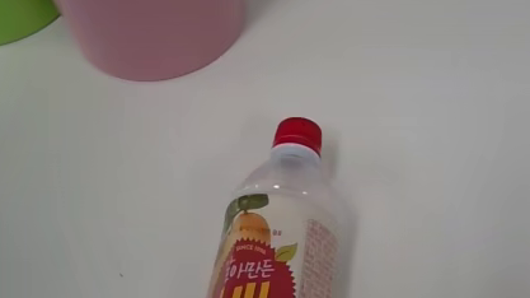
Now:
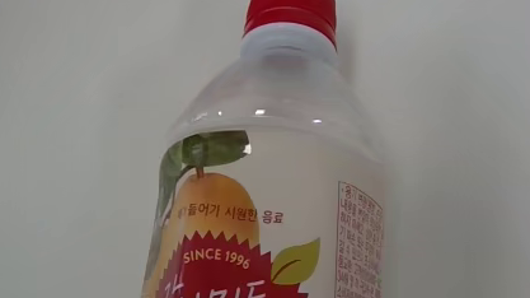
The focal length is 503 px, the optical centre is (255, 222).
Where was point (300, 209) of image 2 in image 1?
[289, 229]
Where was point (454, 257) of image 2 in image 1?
[385, 273]
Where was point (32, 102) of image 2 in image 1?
[151, 177]
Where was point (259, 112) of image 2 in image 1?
[276, 186]
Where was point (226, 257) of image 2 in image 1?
[255, 249]
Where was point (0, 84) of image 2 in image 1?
[133, 166]
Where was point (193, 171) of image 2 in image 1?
[242, 211]
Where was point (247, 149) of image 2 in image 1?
[268, 203]
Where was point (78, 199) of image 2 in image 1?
[174, 231]
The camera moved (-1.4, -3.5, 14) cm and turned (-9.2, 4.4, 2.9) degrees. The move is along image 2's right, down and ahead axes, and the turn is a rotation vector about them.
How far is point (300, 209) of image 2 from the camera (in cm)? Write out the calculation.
In image 1: (289, 229)
Lens distortion: small
Corrected for the turn = (289, 229) rotated by (9.2, -4.4, -2.9) degrees = (249, 147)
Parallax in y = 147 - 209 = -62 px
Pixels from centre = 147 - 222 = -75 px
Depth = (focal length * move down - pixels from centre * move ahead) / parallax = (503 * (-3.5) - (-75) * 14) / (-62) = (-1760.5 - (-1050)) / (-62) = -710.5 / (-62) = 11.5 cm
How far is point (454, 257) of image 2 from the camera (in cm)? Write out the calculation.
In image 1: (385, 273)
Lens distortion: small
Corrected for the turn = (385, 273) rotated by (9.2, -4.4, -2.9) degrees = (345, 186)
Parallax in x = 345 - 454 = -109 px
Pixels from centre = 345 - 255 = 90 px
Depth = (focal length * move right - pixels from centre * move ahead) / parallax = (503 * (-1.4) - 90 * 14) / (-109) = (-704.2 - 1260) / (-109) = -1964.2 / (-109) = 18.0 cm
